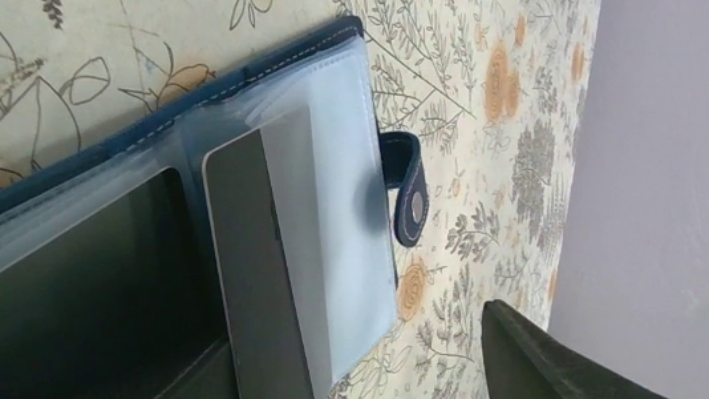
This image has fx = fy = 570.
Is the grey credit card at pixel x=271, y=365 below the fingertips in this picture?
Yes.
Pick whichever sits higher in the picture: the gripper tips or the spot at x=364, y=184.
The spot at x=364, y=184 is higher in the picture.
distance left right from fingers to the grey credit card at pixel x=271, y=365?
In the left-right direction, the grey credit card at pixel x=271, y=365 is displaced from the claw by 2.5 cm left.
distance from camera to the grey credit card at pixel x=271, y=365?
The depth at the grey credit card at pixel x=271, y=365 is 13.6 cm.
